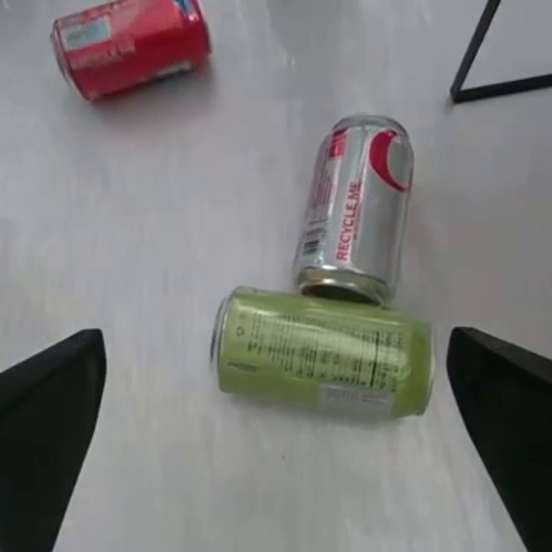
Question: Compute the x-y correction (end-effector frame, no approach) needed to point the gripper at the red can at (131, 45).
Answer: Left by 3.5 inches, up by 3.4 inches.

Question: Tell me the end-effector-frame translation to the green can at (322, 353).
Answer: Right by 1.5 inches, down by 3.1 inches, forward by 5.6 inches.

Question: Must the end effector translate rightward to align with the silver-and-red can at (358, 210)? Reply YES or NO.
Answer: YES.

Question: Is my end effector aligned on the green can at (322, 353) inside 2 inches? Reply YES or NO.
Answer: NO.

